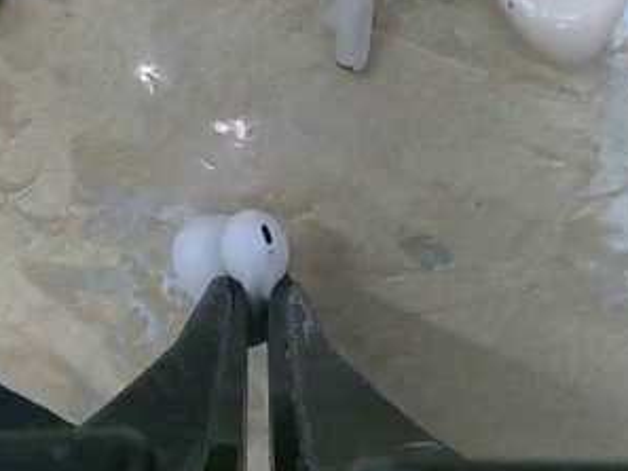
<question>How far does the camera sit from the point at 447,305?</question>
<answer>Close to 16.1 cm.</answer>
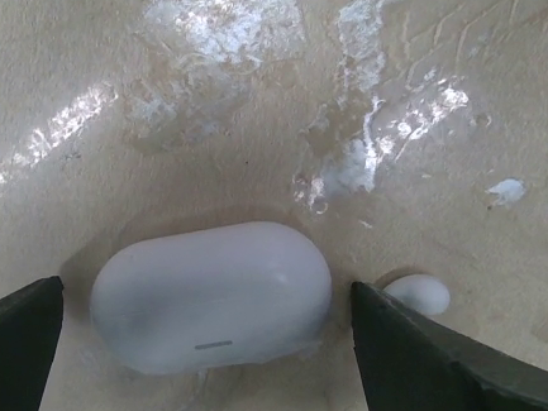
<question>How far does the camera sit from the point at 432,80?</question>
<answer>Close to 14.0 cm.</answer>
